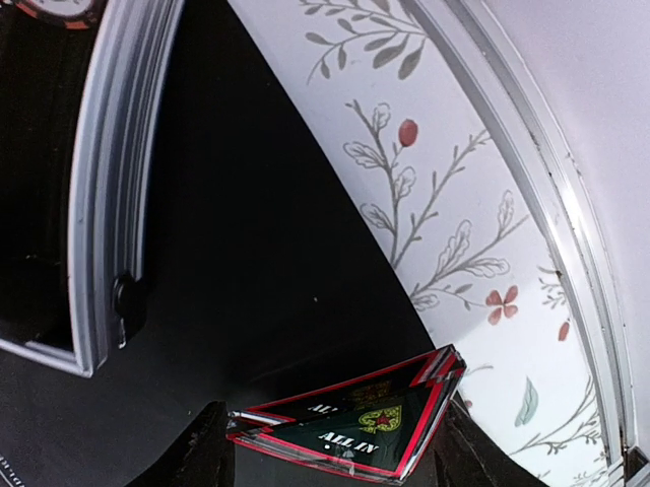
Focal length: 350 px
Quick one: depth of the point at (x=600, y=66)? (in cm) 9.1 cm
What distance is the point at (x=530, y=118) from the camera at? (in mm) 104 mm
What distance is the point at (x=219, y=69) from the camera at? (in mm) 86 mm
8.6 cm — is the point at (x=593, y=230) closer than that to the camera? no
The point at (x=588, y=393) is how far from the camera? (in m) 0.119 m
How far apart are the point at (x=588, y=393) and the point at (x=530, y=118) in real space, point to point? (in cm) 12.6 cm
